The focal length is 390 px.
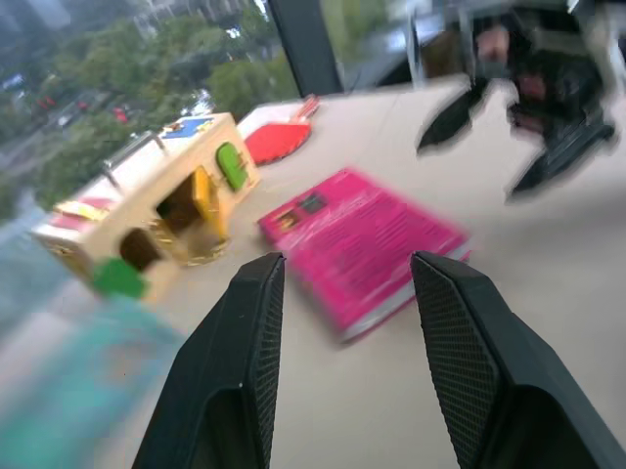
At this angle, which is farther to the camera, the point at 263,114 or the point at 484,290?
the point at 263,114

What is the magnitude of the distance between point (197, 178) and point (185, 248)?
0.094 m

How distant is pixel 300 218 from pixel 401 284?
0.177 meters

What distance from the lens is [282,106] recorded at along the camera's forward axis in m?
0.891

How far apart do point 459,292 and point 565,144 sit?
0.223 m

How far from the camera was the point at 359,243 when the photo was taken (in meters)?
0.415

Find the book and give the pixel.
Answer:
(58, 410)

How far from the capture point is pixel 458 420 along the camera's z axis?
0.073m

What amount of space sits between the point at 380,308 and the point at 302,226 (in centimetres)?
16.3

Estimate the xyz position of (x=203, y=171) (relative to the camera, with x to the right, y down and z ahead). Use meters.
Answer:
(-0.150, -0.090, 0.527)

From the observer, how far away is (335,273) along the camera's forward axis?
389 millimetres

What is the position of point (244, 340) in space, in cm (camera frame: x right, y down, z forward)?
(-1.2, 1.7, 6.4)

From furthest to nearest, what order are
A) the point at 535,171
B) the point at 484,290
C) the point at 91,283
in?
the point at 91,283 > the point at 535,171 > the point at 484,290

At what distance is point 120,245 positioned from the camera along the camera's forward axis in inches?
17.86

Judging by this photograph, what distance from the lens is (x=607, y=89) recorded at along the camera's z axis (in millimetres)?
245

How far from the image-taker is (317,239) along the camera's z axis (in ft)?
1.444

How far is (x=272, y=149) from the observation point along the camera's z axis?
70.1cm

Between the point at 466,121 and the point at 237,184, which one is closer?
the point at 466,121
